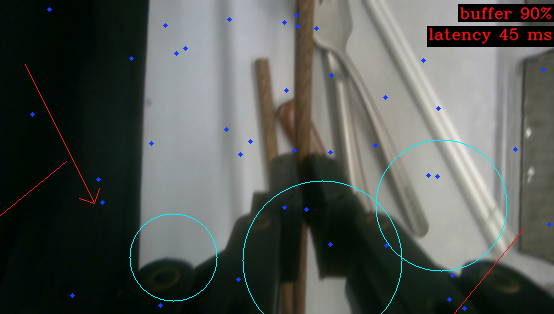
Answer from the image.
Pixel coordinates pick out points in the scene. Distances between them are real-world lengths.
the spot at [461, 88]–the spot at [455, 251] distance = 11.5 centimeters
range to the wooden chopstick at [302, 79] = 8.9 centimeters
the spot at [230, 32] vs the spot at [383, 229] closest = the spot at [383, 229]
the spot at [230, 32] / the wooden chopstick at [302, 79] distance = 8.2 centimeters
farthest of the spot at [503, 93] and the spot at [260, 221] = the spot at [503, 93]
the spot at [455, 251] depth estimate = 19.9 centimeters
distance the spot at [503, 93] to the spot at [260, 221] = 23.1 centimeters
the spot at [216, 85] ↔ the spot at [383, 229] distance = 11.5 centimeters
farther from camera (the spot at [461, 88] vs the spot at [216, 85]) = the spot at [461, 88]
